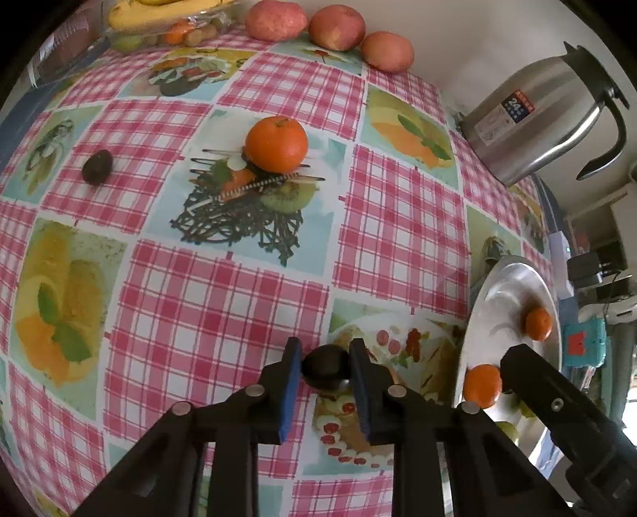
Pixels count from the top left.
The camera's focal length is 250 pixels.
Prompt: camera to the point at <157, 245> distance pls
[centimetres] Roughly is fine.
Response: 12 centimetres

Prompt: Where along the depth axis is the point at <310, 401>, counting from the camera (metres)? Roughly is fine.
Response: 0.13 metres

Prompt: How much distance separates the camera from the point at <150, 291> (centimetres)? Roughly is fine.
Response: 11 centimetres

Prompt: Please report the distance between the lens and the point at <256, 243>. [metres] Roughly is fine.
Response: 0.14 metres

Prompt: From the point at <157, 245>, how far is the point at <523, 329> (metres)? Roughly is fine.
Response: 0.35 metres

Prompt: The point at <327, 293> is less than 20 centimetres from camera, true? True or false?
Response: True

